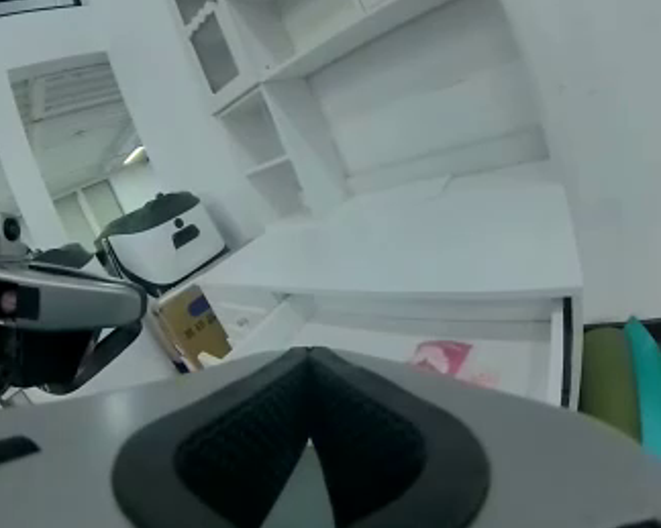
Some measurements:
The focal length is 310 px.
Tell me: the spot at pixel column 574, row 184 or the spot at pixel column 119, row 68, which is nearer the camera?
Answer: The spot at pixel column 574, row 184
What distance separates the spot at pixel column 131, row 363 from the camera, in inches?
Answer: 46.8 inches
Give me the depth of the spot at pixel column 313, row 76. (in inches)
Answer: 39.0 inches
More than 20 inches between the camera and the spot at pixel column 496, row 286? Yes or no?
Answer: No
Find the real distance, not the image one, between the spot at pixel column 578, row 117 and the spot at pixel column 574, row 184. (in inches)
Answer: 6.4 inches
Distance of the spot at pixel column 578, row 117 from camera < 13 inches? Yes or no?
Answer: No
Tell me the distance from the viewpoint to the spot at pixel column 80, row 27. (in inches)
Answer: 57.5 inches
